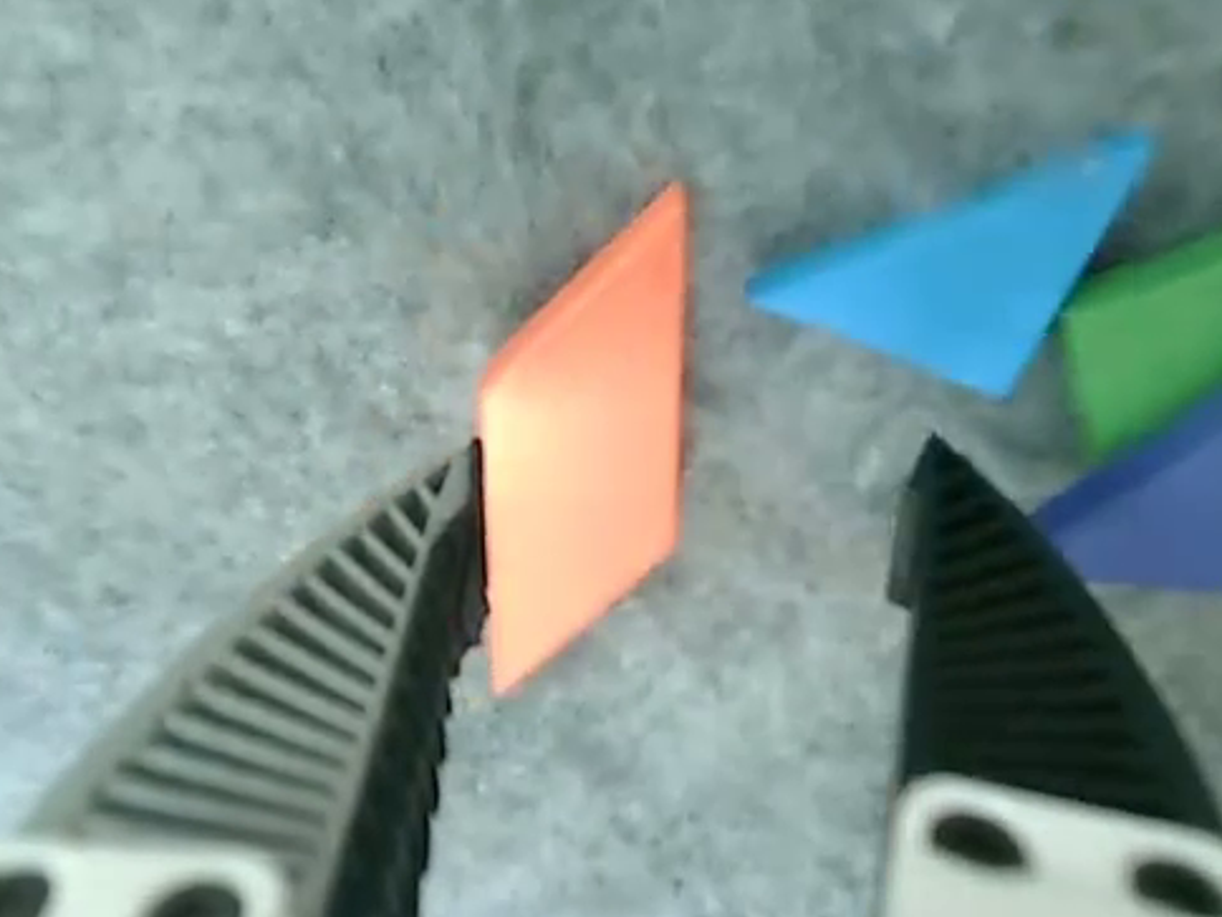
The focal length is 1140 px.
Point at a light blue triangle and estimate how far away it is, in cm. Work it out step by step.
Location: (963, 271)
Edge pixels: (945, 207), (1013, 386)
Apparent size = √((1013 - 945)² + (386 - 207)²) = 191 px
Real size ≈ 2.3 cm
Depth = focal length · real size / apparent size = 1140 · 2.3 / 191 = 13.7 cm
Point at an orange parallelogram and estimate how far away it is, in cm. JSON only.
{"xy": [587, 438], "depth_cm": 13.6}
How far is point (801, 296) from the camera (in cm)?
13.3
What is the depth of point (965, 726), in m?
0.09
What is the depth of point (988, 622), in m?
0.10
